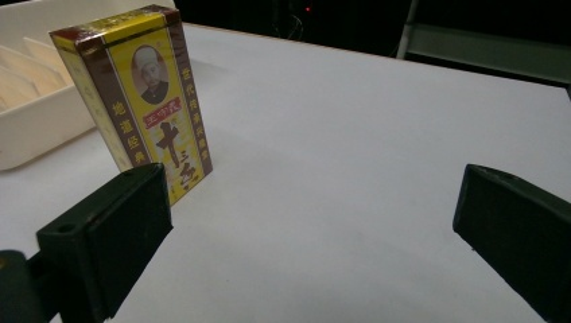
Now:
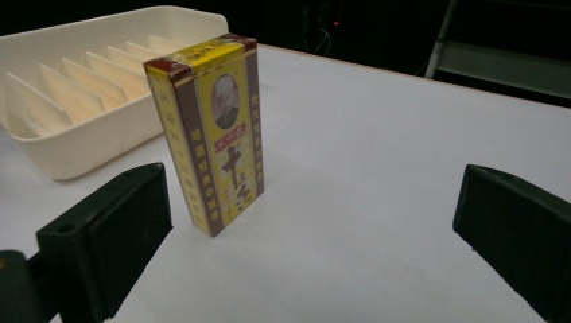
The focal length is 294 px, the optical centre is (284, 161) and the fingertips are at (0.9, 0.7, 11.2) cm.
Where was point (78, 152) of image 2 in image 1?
[13, 141]
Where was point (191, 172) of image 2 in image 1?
[122, 150]
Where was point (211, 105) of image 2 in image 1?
[133, 78]
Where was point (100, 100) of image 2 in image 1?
[33, 85]
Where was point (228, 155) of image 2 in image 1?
[162, 131]
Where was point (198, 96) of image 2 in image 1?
[115, 67]
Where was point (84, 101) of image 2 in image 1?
[18, 87]
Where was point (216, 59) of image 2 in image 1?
[130, 29]
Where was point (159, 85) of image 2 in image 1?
[69, 56]
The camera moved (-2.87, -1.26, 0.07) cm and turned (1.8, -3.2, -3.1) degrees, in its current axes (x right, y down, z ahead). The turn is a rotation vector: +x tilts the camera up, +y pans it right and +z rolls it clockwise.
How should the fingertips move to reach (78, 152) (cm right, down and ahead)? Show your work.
Match in image 1: (13, 141)
Lens distortion: small
Without the rotation = (13, 141) rotated by (-1.8, 3.2, 3.1) degrees = (44, 138)
Disparity in x = 44 - 78 = -34 px
Pixels from centre = 44 - 284 = -240 px
Depth = (focal length · move right - pixels from centre · move ahead) / disparity = (294 · (-2.87) - (-240) · 0.07) / (-34) = (-843.78 - (-16.8)) / (-34) = -826.98 / (-34) = 24.3 cm
Right of the camera ≈ -17.2 cm
Down from the camera ≈ -0.7 cm
Offset = (right, down, depth) - fingertips = (-17.2, -0.7, 24.3) - (0.9, 0.7, 11.2) = (-18.1, -1.4, 13.1) cm
Would the fingertips close on that exact spot? no
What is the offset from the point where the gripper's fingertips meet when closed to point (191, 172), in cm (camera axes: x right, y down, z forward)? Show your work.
Match in image 1: (122, 150)
Lens distortion: small
Without the rotation = (122, 150) rotated by (-1.8, 3.2, 3.1) degrees = (143, 151)
Disparity in x = 143 - 191 = -48 px
Pixels from centre = 143 - 284 = -141 px
Depth = (focal length · move right - pixels from centre · move ahead) / disparity = (294 · (-2.87) - (-141) · 0.07) / (-48) = (-843.78 - (-9.87)) / (-48) = -833.91 / (-48) = 17.4 cm
Right of the camera = (x - centre x) · depth / focal length = (191 - 284) · 17.4 / 294 = -5.5 cm
Down from the camera = (y - centre y) · depth / focal length = (172 - 161) · 17.4 / 294 = 0.7 cm
Offset = (right, down, depth) - fingertips = (-5.5, 0.7, 17.4) - (0.9, 0.7, 11.2) = (-6.4, 0.0, 6.2) cm
Would the fingertips close on that exact spot? no
